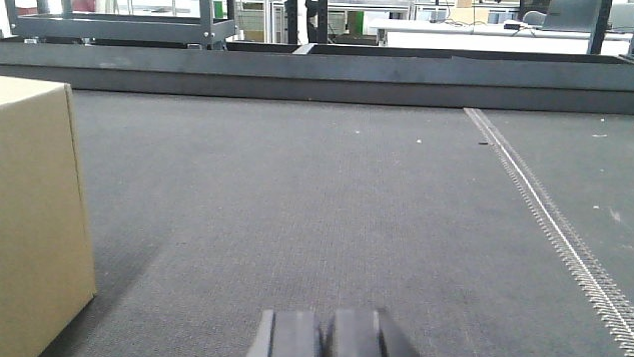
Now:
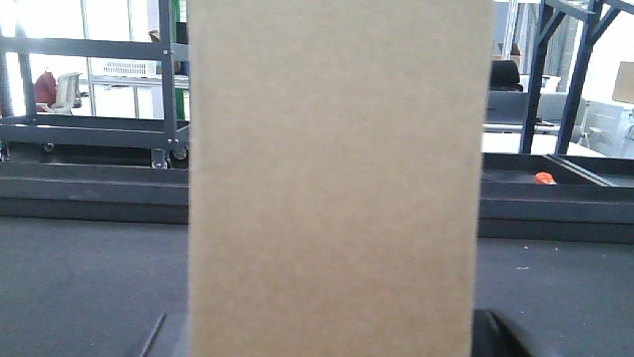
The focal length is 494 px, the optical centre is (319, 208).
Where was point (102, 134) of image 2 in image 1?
[137, 26]
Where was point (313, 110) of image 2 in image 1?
out of view
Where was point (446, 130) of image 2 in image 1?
out of view
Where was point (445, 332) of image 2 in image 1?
out of view
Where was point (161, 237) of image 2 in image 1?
[196, 106]
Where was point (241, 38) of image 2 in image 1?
out of view
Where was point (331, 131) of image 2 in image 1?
out of view
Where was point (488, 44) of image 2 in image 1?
out of view
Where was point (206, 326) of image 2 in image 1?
out of view
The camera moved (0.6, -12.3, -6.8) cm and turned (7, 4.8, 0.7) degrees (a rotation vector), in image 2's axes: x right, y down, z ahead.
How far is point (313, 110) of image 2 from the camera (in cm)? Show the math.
Match in image 1: out of view, so can't triangulate
Depth by eye ≈ 8.4 cm
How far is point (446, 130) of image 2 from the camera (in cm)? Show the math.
Match in image 1: out of view, so can't triangulate
Depth by eye ≈ 8.4 cm
